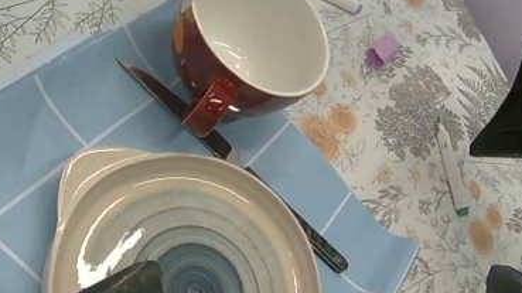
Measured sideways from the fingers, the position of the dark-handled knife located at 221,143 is 3.2 inches left.
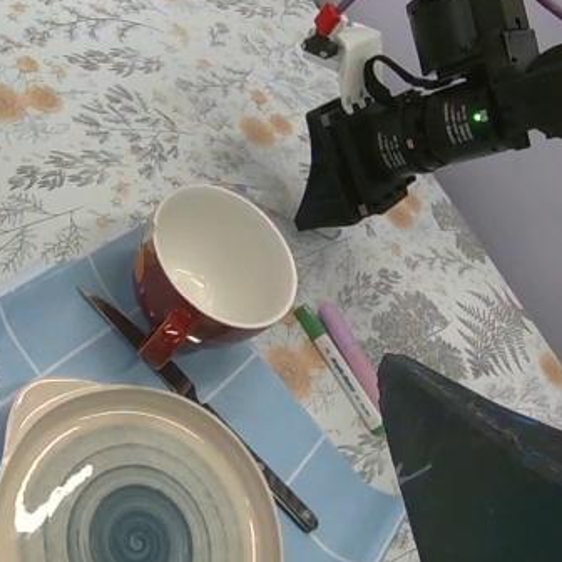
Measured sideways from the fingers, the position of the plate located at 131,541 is 1.3 inches left.
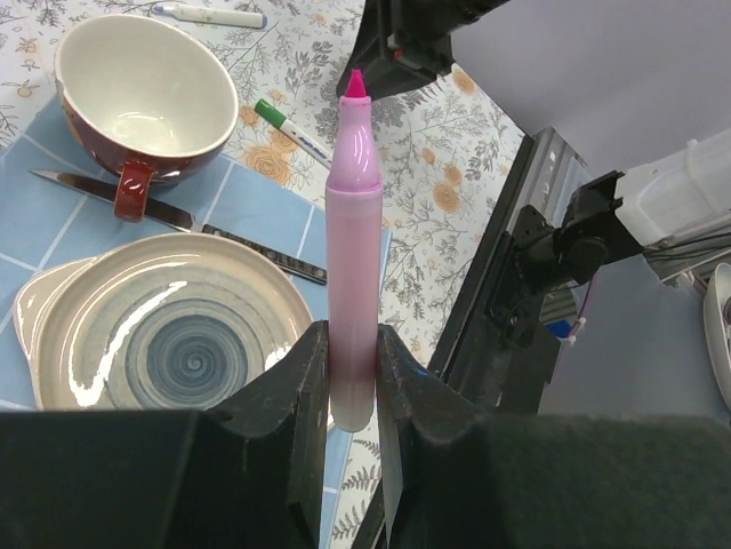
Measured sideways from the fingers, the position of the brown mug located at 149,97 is 6.3 inches left.
